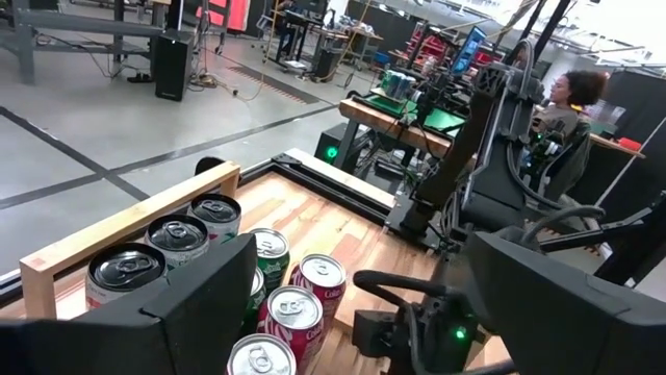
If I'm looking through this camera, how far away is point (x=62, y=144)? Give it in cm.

Roughly 216.0 cm

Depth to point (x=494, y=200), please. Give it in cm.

Roughly 35.0 cm

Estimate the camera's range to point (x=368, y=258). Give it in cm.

Roughly 65.3 cm

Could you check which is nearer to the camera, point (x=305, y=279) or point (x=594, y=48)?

Point (x=305, y=279)

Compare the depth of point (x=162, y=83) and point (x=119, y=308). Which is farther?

Point (x=162, y=83)

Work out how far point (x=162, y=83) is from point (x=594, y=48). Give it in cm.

Roughly 500.7 cm

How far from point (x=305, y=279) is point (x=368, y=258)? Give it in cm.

Roughly 29.8 cm

